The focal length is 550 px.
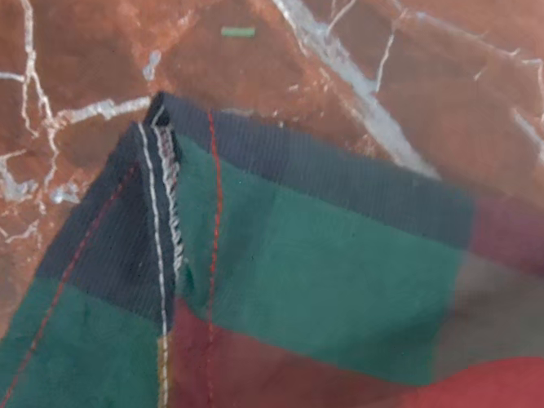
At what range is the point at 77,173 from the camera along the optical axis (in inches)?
5.94

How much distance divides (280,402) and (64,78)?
102mm

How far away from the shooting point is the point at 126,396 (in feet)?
0.413

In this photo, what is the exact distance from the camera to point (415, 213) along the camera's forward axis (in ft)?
0.459

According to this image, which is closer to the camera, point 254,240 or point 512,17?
point 254,240

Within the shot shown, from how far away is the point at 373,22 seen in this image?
0.171 metres

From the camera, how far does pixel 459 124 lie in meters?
0.165

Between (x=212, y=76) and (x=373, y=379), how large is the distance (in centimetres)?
9.0

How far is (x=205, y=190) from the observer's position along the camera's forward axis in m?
0.133

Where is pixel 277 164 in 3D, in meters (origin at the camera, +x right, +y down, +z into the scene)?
(0.001, -0.008, 0.137)

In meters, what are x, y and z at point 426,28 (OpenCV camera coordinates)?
(0.045, -0.047, 0.172)

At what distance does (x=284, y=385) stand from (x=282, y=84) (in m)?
0.080

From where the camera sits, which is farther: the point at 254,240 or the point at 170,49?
the point at 170,49

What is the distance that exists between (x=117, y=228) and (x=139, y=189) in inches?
0.41

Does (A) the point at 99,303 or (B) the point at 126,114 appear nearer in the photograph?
(A) the point at 99,303

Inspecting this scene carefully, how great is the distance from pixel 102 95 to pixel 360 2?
7.9cm

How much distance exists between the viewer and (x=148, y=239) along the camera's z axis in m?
0.133

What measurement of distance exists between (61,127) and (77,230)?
3.2 centimetres

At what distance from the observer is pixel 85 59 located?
15.9 centimetres

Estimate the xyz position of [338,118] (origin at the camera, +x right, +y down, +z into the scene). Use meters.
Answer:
(0.018, -0.022, 0.162)

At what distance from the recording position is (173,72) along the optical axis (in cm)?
16.1
